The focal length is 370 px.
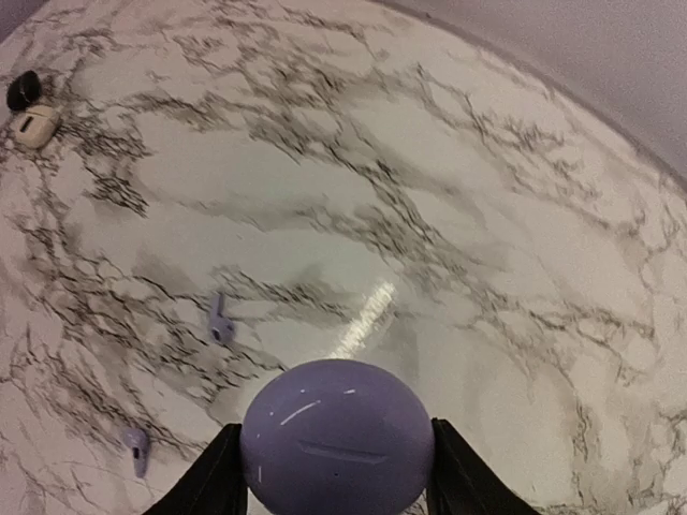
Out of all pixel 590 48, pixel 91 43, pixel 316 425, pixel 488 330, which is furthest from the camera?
pixel 91 43

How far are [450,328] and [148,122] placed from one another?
28.8cm

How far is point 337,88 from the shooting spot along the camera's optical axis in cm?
28.7

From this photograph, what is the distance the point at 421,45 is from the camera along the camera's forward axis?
30.9 centimetres

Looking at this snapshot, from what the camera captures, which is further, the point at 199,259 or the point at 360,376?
the point at 199,259

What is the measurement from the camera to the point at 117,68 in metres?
0.31

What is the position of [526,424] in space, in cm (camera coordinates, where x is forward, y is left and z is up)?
(19.5, -12.1, -10.7)

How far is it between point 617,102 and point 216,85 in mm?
397

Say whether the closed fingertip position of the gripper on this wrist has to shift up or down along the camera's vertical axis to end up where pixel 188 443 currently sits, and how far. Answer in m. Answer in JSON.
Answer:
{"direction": "down", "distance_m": 0.063}

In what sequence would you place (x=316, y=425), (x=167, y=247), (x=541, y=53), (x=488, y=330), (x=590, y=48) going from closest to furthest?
1. (x=316, y=425)
2. (x=488, y=330)
3. (x=167, y=247)
4. (x=590, y=48)
5. (x=541, y=53)

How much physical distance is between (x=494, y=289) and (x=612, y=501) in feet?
0.62

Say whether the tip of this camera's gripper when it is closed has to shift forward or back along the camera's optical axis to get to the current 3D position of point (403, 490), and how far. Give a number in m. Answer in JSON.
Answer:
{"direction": "back", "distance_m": 0.019}

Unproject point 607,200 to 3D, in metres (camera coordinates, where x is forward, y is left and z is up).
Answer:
(0.251, -0.230, 0.046)

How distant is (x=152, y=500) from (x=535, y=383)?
0.26 meters

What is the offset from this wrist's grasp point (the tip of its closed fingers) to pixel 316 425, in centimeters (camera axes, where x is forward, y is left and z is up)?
(-1.7, 0.5, 1.4)

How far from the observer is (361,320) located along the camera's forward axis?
8.69 inches

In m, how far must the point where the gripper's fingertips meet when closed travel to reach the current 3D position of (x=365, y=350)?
0.12

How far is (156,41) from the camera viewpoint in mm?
322

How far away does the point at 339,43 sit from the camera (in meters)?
0.31

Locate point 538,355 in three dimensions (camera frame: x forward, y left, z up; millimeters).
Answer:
(210, -133, -65)

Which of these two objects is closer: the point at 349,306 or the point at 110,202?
the point at 349,306

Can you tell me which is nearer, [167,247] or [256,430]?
[256,430]

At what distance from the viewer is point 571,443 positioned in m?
0.19

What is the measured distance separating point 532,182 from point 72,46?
53.5 cm

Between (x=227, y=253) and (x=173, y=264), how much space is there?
0.04m

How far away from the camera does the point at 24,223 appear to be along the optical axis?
24.7cm

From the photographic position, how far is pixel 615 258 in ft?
0.77
